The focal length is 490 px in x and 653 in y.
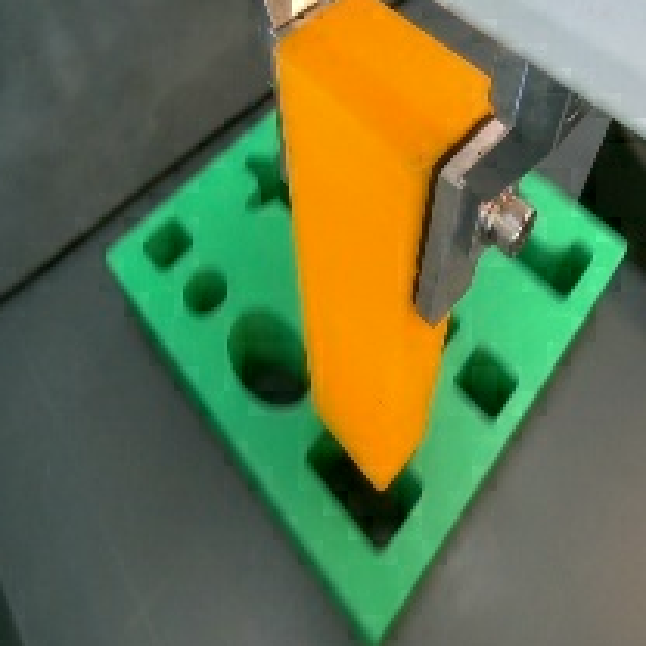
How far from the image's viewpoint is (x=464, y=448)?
242mm

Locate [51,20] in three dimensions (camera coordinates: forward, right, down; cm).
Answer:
(34.9, -19.4, -16.2)

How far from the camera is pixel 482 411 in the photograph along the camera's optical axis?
295 millimetres

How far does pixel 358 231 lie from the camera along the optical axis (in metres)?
0.135

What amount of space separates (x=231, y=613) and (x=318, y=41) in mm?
224

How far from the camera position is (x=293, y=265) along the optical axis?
29.5 cm

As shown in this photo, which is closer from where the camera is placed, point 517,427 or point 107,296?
point 517,427

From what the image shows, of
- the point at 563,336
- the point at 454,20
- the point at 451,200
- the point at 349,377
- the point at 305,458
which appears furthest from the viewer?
the point at 454,20

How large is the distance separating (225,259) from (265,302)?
0.120 ft

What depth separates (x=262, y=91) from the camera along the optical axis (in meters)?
0.433

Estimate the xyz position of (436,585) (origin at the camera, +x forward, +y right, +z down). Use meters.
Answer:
(0.263, 0.062, 0.107)

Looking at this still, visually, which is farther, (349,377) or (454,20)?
(454,20)

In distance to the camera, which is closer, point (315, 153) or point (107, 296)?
point (315, 153)

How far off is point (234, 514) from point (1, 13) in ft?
0.976

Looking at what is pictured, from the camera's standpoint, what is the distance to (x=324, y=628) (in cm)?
25.6

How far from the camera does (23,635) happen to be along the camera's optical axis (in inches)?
10.34

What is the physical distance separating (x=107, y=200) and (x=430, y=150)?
13.19 inches

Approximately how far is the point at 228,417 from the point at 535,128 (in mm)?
195

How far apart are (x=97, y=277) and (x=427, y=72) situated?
310mm

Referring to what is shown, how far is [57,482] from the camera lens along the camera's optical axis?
0.297m

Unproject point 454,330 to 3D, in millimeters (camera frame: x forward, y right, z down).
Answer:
(278, 76, 3)

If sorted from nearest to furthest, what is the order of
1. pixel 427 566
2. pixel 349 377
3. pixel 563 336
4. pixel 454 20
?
pixel 349 377 < pixel 427 566 < pixel 563 336 < pixel 454 20

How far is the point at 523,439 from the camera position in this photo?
294 mm
